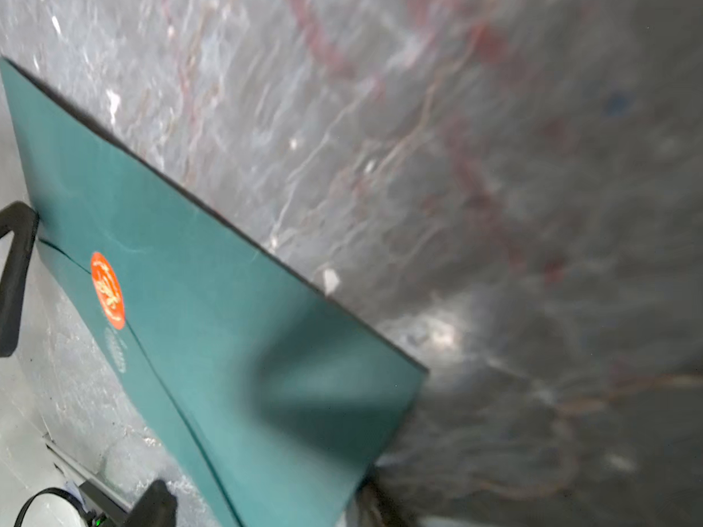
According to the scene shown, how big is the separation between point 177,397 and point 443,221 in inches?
4.99

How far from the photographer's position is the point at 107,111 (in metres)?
0.110

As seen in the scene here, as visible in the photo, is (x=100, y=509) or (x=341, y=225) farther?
(x=100, y=509)

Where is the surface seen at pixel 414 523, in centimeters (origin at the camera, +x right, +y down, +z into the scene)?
(1.3, 5.4, 8.9)

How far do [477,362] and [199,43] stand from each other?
8.2cm

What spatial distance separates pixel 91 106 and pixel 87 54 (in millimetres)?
15

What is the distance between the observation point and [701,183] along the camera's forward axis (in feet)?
0.164

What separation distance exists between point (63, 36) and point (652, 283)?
15.9cm

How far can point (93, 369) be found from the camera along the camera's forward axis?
0.209 metres

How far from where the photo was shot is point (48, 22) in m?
0.115

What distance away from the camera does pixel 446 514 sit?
8.3cm

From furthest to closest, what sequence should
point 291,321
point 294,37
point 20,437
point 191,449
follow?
point 20,437, point 191,449, point 291,321, point 294,37

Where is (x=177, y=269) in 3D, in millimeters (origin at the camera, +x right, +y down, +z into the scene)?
(-55, 2, 113)

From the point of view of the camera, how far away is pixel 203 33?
0.080m

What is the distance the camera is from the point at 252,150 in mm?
82

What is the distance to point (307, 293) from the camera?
0.277 ft

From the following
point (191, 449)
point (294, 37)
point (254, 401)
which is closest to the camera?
point (294, 37)

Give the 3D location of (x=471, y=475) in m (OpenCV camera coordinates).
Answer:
(0.021, 0.037, 0.077)

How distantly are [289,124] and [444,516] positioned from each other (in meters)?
0.081

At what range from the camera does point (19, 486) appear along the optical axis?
0.443 m

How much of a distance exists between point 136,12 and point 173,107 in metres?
0.024

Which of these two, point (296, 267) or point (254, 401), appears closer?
point (296, 267)

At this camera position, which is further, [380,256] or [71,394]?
[71,394]
